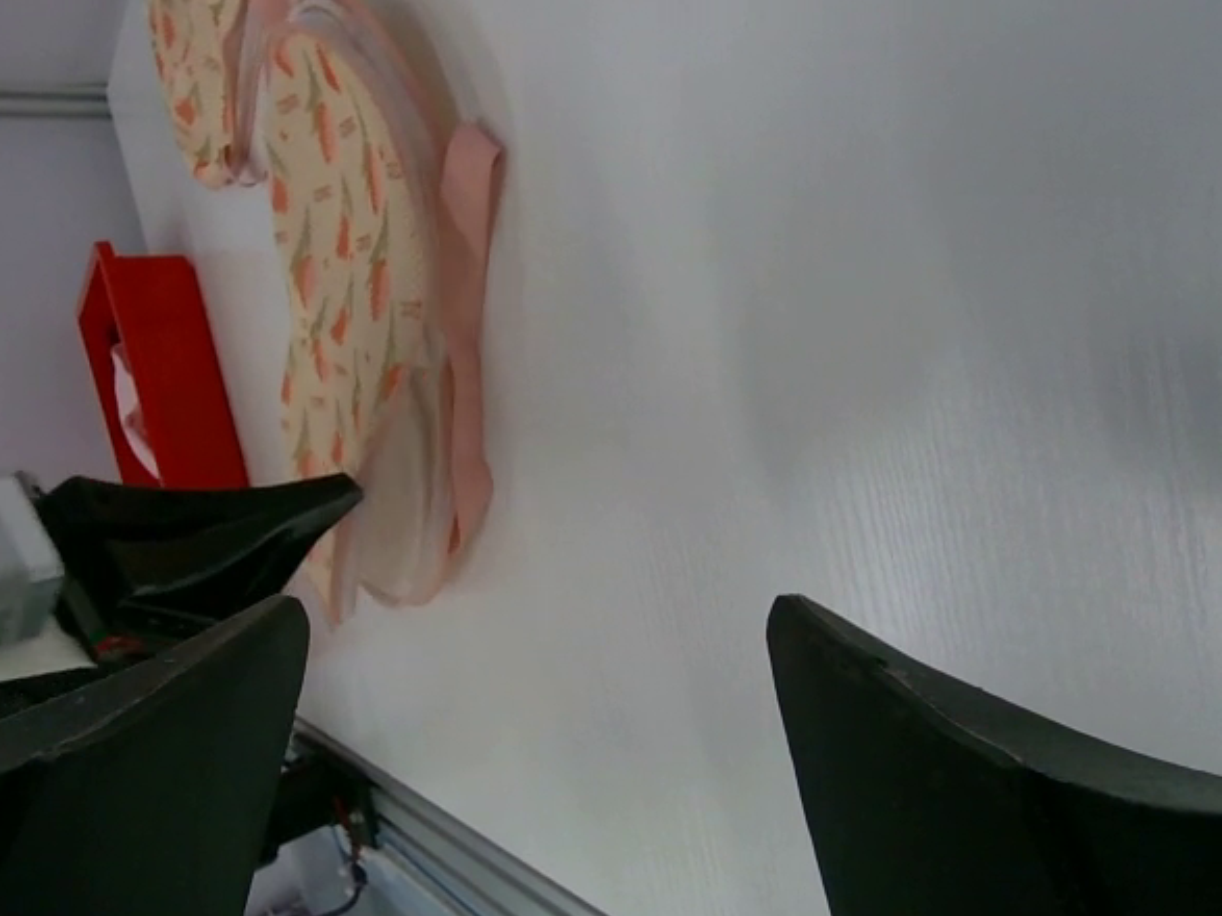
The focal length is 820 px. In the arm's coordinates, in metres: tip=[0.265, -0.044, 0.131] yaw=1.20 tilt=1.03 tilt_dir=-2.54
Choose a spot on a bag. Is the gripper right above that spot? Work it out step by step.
Bag: pixel (338, 227)
Where the gripper would land: (908, 484)
Gap right in the image: about -0.290 m
Gap up in the image: about 0.054 m
Image right, in the arm's axes = (cos(yaw), sin(yaw)) = (cos(1.20), sin(1.20)) = (0.362, 0.932)
Image up, in the arm's axes = (-sin(yaw), cos(yaw)) = (-0.932, 0.362)
Move = gap right * image right + gap up * image up = -0.290 * (0.362, 0.932) + 0.054 * (-0.932, 0.362) = (-0.155, -0.251) m
New position = tip + move = (0.265, -0.044) + (-0.155, -0.251) = (0.110, -0.295) m
Length of the move = sqrt((-0.155)^2 + (-0.251)^2) = 0.295 m
Lined up (within 0.02 m)? 0.295 >= 0.02, so no
